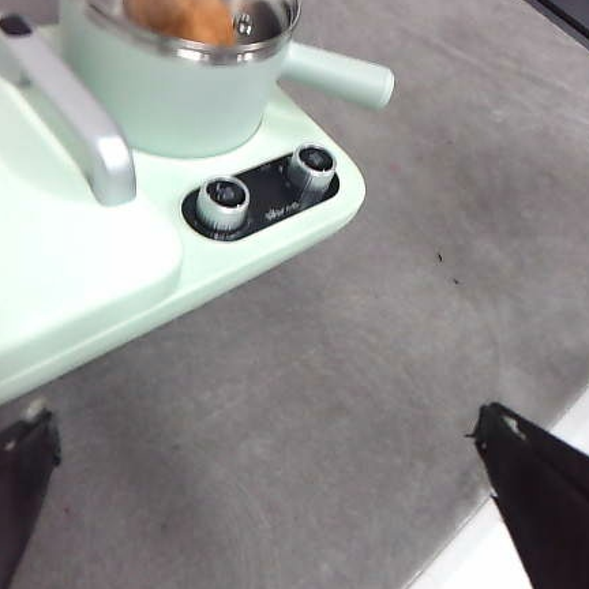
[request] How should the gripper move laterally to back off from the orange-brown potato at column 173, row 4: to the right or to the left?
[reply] right
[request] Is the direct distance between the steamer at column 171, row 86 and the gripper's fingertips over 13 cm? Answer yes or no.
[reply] yes
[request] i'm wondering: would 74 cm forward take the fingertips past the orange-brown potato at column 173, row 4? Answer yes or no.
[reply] yes
